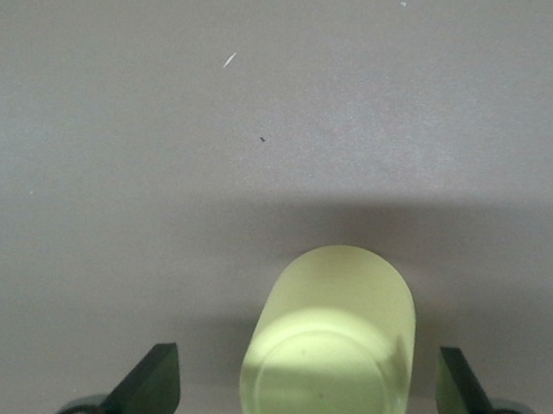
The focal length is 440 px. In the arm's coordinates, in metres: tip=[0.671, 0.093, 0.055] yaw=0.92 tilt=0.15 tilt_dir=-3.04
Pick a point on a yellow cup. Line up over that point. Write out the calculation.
Yellow cup: at (327, 365)
Spot straight below the gripper: (312, 357)
Gap right in the picture: about 0.009 m
Gap up in the picture: about 0.006 m
Picture right, in the arm's axes = (cos(yaw), sin(yaw)) = (cos(0.92), sin(0.92)) = (0.606, 0.796)
Picture up, in the arm's axes = (-sin(yaw), cos(yaw)) = (-0.796, 0.606)
Move = gap right * picture right + gap up * picture up = 0.009 * (0.606, 0.796) + 0.006 * (-0.796, 0.606) = (0.001, 0.011) m
Goal = tip + move = (0.671, 0.093) + (0.001, 0.011) = (0.672, 0.104) m
Length of the move = sqrt(0.001^2 + 0.011^2) = 0.011 m
Lined up before moving (within 0.02 m)? 0.011 < 0.02, so yes
